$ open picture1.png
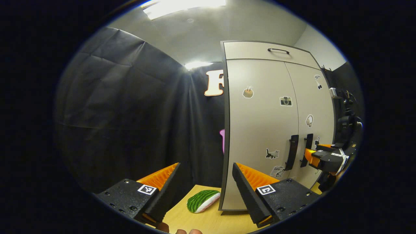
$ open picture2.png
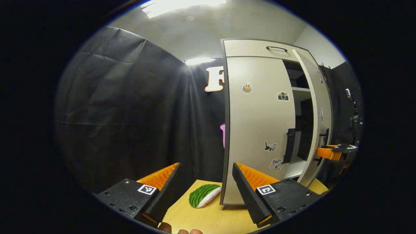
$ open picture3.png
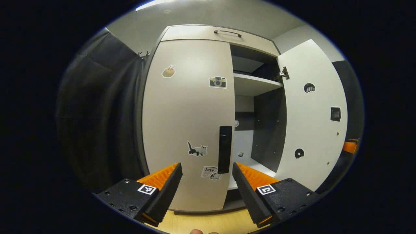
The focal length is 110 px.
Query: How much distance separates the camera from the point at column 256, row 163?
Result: Approximately 48.4 cm.
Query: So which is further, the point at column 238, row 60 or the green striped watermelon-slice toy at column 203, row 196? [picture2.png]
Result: The green striped watermelon-slice toy at column 203, row 196.
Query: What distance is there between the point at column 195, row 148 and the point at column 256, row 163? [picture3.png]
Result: Approximately 42.6 cm.
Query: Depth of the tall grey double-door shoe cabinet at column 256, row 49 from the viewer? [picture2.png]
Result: Approximately 32.2 cm.
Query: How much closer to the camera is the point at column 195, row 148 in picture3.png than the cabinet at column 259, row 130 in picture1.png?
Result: 4.4 cm.
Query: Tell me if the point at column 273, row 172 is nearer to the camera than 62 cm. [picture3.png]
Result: Yes.
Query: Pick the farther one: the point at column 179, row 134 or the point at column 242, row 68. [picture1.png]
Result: The point at column 179, row 134.
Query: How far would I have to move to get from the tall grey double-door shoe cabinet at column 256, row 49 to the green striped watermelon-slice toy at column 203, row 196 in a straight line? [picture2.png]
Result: Approximately 96.8 cm.
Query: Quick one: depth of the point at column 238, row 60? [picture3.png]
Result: Approximately 41.6 cm.
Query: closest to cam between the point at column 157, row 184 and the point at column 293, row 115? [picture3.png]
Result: The point at column 157, row 184.
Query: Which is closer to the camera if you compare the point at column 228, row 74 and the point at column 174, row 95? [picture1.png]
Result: The point at column 228, row 74.
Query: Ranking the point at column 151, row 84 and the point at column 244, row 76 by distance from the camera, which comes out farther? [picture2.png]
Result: The point at column 151, row 84.
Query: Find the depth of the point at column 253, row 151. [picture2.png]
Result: Approximately 32.3 cm.
